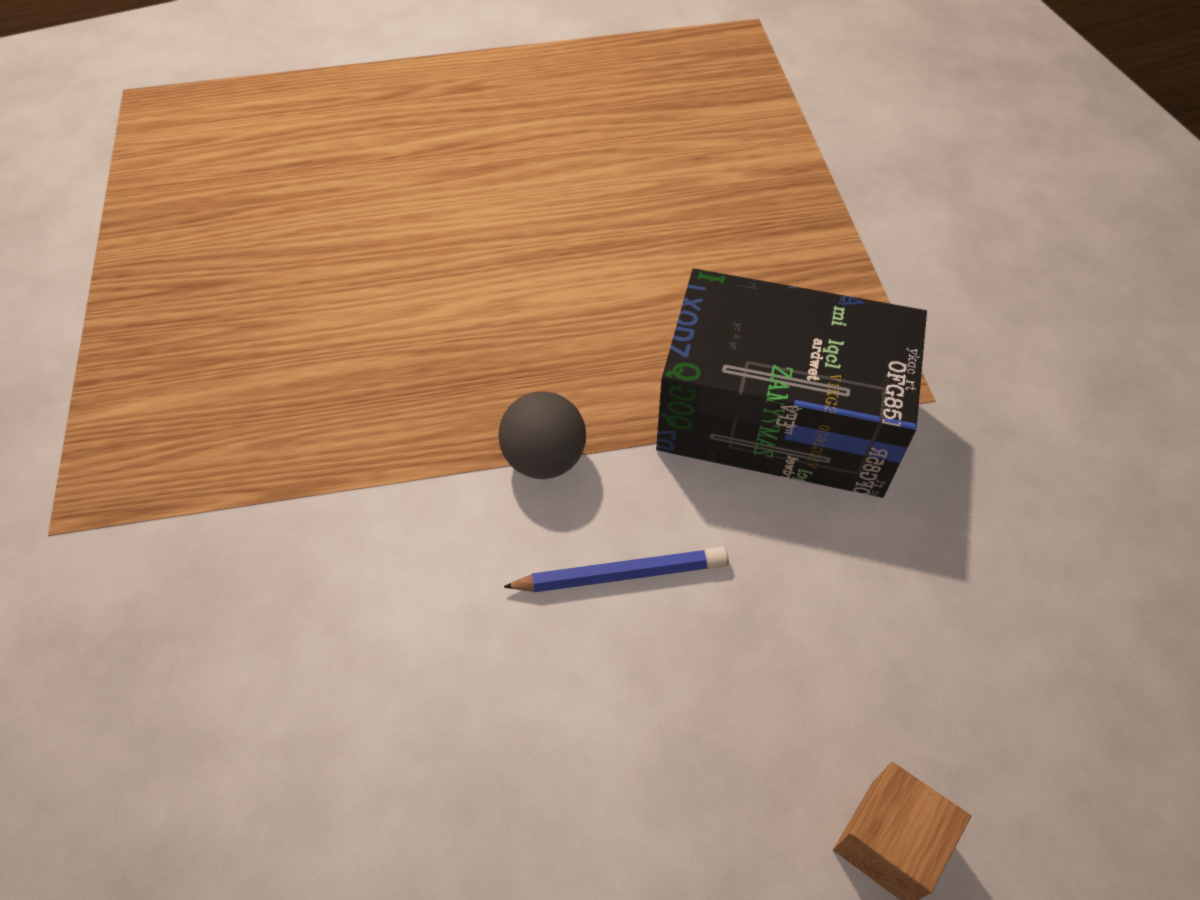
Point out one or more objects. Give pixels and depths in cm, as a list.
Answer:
- pencil [623, 570]: 43.0 cm
- block [902, 834]: 34.4 cm

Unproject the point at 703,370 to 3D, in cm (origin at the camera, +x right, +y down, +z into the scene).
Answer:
(4.7, -3.6, 42.7)

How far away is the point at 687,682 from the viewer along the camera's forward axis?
41.0 centimetres

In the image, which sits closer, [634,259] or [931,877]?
[931,877]

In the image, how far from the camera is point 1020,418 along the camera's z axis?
486mm

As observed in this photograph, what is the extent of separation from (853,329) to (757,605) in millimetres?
137

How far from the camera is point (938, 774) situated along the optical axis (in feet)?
1.272

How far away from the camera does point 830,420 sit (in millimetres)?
419

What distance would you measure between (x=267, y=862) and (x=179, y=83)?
52.4cm

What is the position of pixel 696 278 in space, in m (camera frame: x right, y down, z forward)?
(0.047, -0.084, 0.459)

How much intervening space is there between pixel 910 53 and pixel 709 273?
12.64 inches

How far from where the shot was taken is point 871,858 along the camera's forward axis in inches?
13.73

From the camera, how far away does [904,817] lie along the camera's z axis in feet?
1.140

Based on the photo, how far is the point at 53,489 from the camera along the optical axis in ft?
1.534

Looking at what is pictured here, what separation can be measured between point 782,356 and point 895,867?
8.52 inches

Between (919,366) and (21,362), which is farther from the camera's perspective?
(21,362)

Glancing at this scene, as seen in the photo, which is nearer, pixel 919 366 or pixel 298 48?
pixel 919 366

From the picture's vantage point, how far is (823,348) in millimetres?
434
